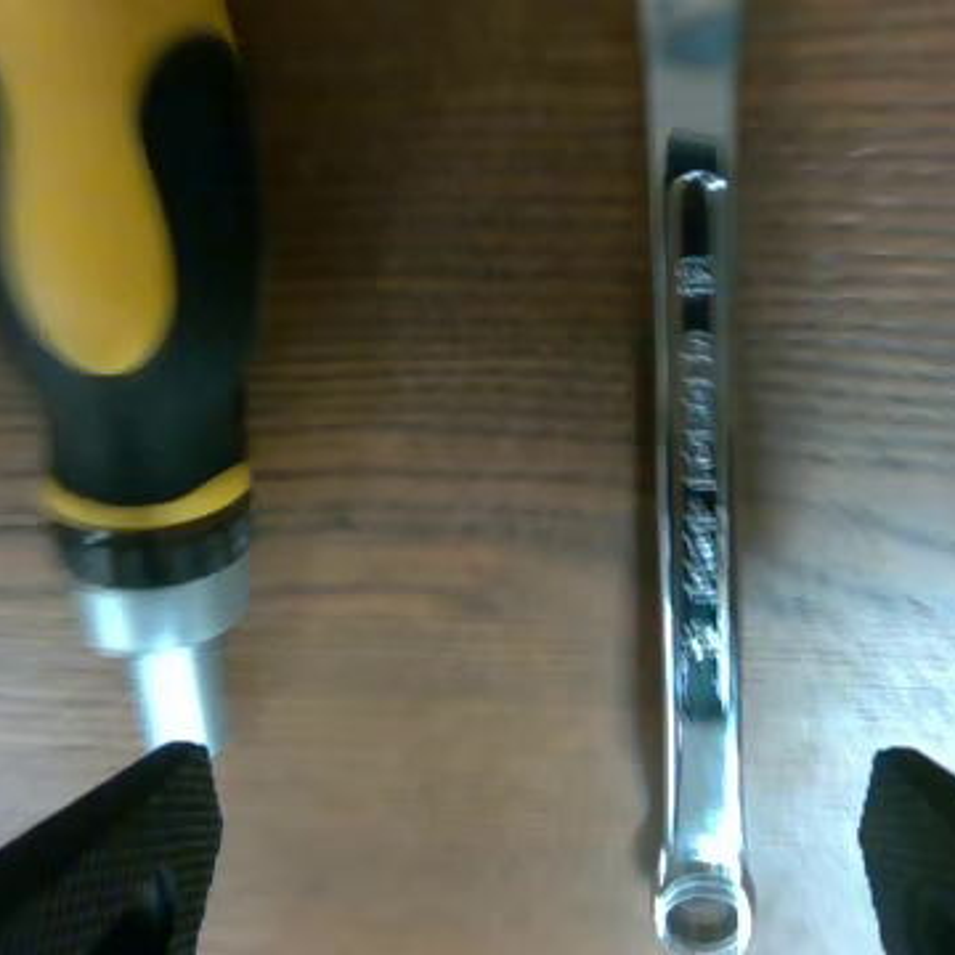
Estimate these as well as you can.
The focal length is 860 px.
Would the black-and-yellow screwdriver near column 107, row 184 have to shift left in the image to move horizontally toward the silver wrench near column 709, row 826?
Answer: no
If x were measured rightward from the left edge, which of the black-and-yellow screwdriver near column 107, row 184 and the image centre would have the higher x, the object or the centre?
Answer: the centre
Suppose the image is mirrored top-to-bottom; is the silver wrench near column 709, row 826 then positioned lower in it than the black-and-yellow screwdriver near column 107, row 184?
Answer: no
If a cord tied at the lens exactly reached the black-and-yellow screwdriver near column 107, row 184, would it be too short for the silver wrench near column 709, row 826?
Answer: yes
